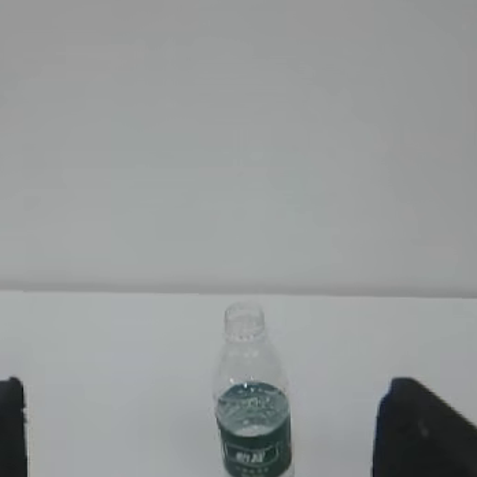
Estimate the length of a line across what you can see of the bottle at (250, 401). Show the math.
True span ≈ 5.5 cm
Edge pixels: (216, 404), (287, 398)
Apparent span = √((287 − 216)² + (404 − 398)²) = 71 px
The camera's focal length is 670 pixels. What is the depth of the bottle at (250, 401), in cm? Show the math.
Distance = focal length × true span ÷ apparent span = 670 × 5.5 ÷ 71 = 51.9 cm
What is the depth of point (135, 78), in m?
0.667
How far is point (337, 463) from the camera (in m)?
0.575
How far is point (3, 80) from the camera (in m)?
0.687
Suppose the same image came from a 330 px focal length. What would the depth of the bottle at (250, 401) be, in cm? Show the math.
Distance = focal length × true span ÷ apparent span = 330 × 5.5 ÷ 71 = 25.6 cm
